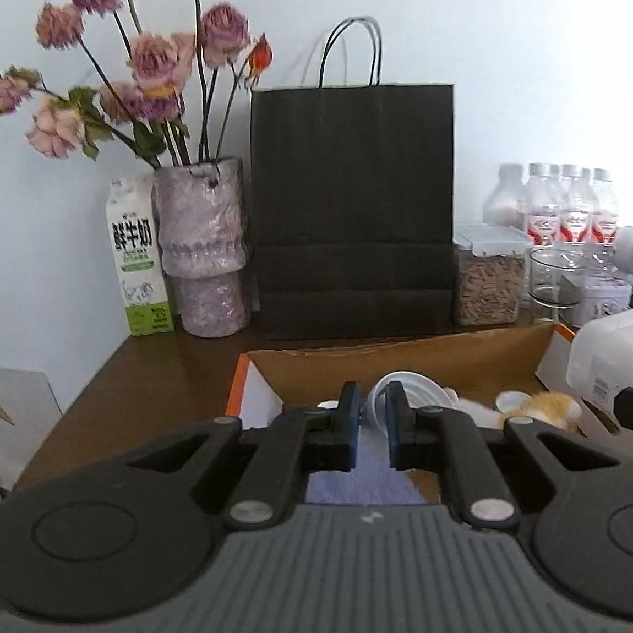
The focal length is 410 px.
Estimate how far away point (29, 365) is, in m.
0.677
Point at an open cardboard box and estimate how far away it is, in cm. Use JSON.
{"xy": [405, 357], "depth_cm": 40.0}
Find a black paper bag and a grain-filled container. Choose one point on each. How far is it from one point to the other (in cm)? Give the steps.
Black paper bag: at (355, 208), depth ≈ 50.4 cm
Grain-filled container: at (487, 274), depth ≈ 54.2 cm
Difference across the image ≈ 19.4 cm
Depth difference = 54.2 − 50.4 = 3.8 cm
Total distance = √(difference across the image² + depth difference²) = √(19.4² + 3.8²) = 19.8 cm
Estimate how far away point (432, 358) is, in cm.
40.5
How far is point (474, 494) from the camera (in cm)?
6.4
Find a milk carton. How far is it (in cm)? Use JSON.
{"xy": [138, 258], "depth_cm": 51.7}
